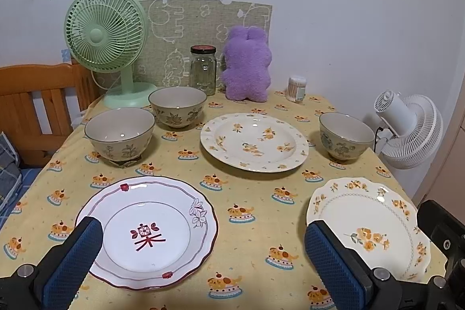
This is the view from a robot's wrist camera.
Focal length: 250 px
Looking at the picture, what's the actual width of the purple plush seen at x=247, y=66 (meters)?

0.138 m

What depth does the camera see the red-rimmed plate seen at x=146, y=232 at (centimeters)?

29.7 cm

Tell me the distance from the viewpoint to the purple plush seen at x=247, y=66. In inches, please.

24.8 in

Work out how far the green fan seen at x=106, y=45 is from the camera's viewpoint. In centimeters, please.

48.5 cm

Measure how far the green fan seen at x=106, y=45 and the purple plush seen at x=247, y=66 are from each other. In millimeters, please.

365 mm

